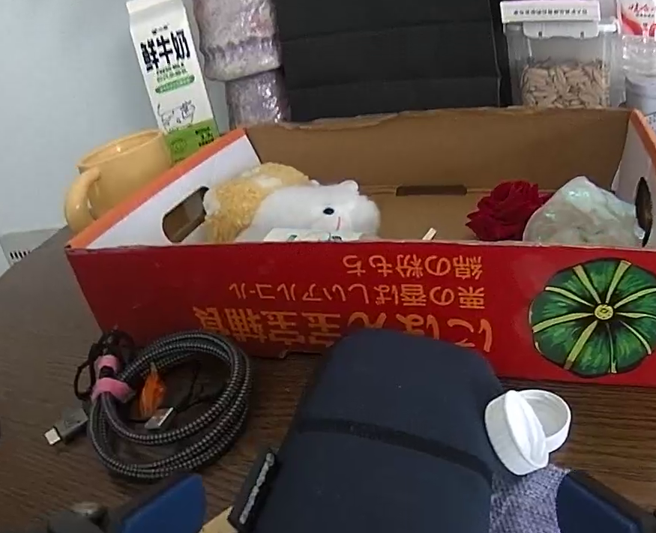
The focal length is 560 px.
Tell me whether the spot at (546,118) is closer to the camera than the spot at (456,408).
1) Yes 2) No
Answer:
2
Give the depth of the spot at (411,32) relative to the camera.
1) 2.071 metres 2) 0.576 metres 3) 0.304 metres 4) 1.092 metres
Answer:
2
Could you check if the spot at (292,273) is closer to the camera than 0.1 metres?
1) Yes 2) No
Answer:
2
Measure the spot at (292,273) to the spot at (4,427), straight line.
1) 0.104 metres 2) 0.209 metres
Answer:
2
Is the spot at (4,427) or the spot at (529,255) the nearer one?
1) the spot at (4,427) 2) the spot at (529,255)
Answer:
2
